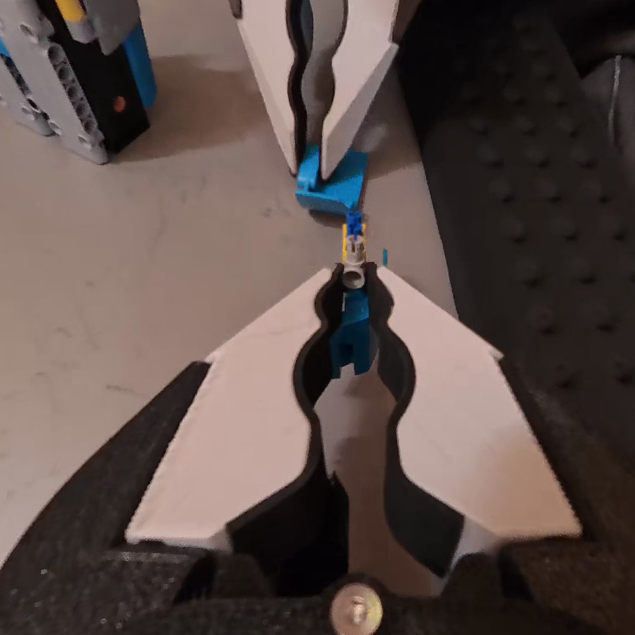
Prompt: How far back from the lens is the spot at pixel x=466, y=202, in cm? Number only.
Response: 20.1

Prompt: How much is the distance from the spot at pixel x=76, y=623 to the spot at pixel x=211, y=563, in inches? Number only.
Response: 0.6

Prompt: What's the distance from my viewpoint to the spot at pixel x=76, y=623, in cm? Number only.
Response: 5.8

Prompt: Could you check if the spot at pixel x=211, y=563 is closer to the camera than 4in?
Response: yep

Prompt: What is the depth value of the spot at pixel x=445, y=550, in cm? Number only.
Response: 7.0

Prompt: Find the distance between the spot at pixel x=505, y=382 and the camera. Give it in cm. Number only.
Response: 8.6

